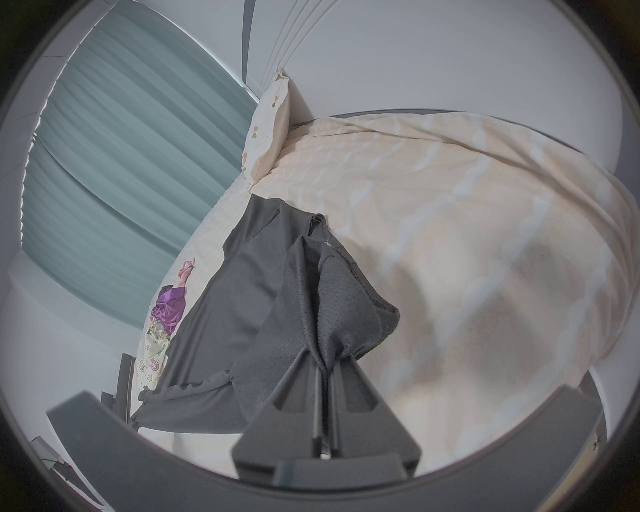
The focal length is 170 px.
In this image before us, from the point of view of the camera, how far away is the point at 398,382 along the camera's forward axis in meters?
0.100

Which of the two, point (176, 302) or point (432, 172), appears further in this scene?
point (176, 302)

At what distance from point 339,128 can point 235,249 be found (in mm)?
408

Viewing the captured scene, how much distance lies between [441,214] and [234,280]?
0.325 meters

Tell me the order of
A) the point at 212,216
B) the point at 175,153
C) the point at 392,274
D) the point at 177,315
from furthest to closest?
the point at 175,153 > the point at 212,216 > the point at 177,315 > the point at 392,274

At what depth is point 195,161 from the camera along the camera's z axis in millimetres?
1146

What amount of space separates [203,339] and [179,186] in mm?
1557

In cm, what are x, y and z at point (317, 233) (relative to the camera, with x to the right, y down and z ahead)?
(-0.2, -3.0, 22.9)

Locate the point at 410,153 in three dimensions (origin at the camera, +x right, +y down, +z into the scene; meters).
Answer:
(0.131, -0.147, 0.208)

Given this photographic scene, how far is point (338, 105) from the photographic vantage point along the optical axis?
1.210 feet

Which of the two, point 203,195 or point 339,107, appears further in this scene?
point 203,195

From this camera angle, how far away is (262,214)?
361mm

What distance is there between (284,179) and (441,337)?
1.467 feet

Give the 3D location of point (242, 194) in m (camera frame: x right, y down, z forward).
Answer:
(-0.304, -0.244, 0.631)

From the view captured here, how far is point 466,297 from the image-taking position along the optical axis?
0.315 ft

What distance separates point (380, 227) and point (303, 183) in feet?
0.740

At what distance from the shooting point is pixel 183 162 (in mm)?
1097

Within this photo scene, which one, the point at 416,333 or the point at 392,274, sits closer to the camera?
the point at 416,333

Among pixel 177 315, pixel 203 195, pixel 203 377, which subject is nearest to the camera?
pixel 203 377

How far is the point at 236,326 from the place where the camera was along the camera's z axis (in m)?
0.231

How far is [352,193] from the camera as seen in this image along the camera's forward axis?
202 millimetres

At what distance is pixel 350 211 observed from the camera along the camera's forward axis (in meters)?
0.198

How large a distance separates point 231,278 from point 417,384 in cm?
32.4
